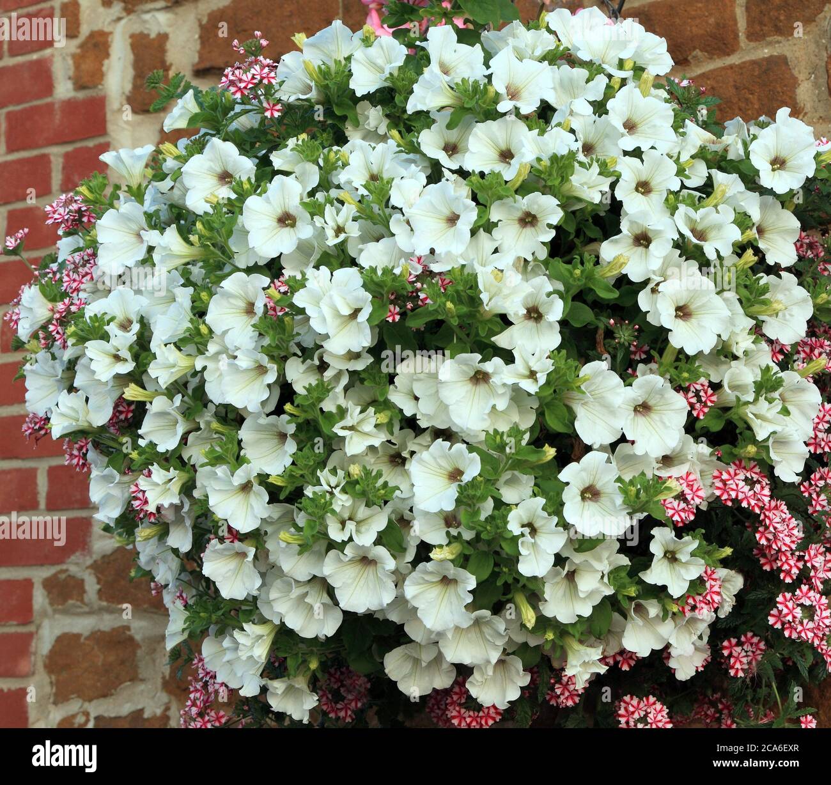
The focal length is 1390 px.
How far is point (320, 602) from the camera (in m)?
1.141
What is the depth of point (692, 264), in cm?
115.5
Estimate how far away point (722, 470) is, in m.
1.155
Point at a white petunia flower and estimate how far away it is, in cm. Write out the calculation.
Pixel: (784, 153)
Endpoints: (780, 193), (789, 108)
Size in pixels = √((789 − 780)² + (193 − 108)²) = 85 px
True size ≈ 7.3 cm
Depth = focal length × true size / size in pixels = 1390 × 7.3 / 85 = 119.4 cm
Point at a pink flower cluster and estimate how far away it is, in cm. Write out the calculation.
Pixel: (458, 709)
Endpoints: (427, 699), (499, 718)
Size in pixels = √((499 − 427)² + (718 − 699)²) = 74 px
True size ≈ 6.6 cm
Depth = focal length × true size / size in pixels = 1390 × 6.6 / 74 = 124.0 cm
